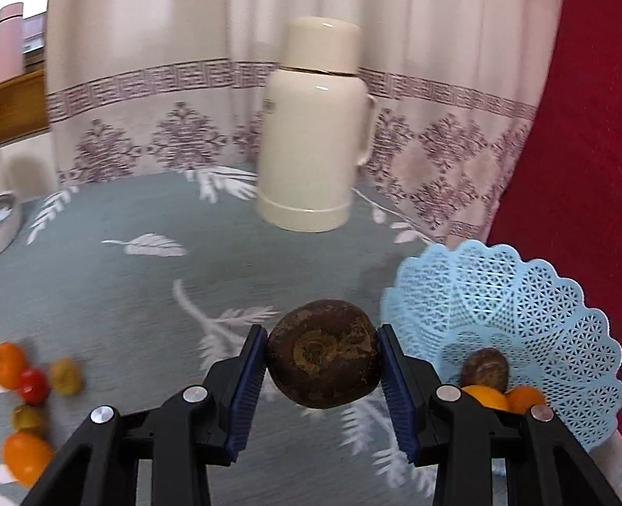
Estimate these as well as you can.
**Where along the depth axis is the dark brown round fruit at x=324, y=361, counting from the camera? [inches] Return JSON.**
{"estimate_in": 4.0}

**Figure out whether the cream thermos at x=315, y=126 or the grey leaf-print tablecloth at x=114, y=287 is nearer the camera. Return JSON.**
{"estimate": "grey leaf-print tablecloth"}

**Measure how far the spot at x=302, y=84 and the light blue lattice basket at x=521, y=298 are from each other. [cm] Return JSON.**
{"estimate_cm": 30.6}

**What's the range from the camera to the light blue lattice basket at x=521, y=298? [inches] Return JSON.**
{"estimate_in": 10.2}

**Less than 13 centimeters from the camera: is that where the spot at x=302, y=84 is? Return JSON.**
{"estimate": false}

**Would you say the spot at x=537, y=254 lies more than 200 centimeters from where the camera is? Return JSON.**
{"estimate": false}

